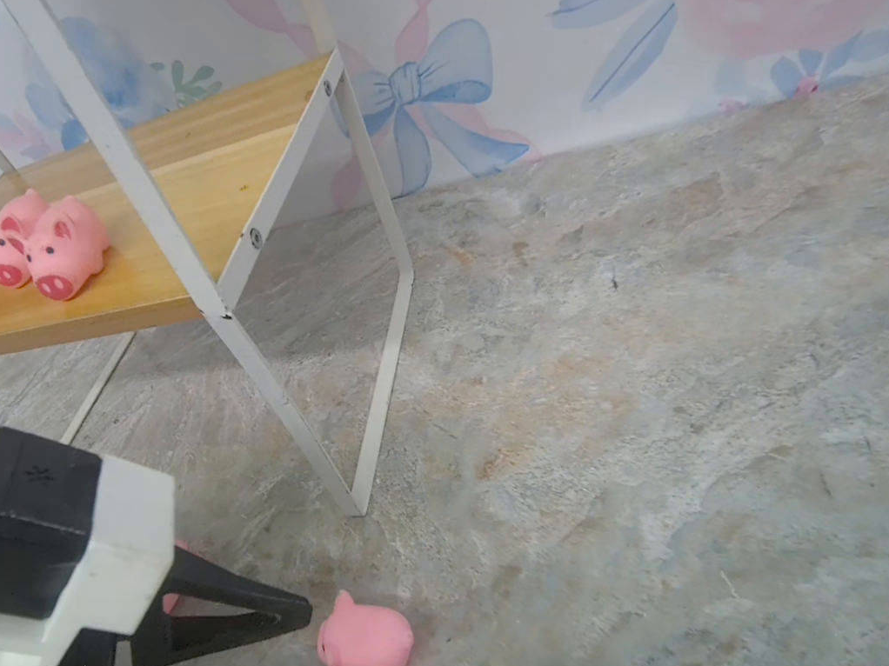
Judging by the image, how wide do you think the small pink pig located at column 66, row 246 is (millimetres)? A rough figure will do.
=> 38
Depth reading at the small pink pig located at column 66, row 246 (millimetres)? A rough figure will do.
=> 255
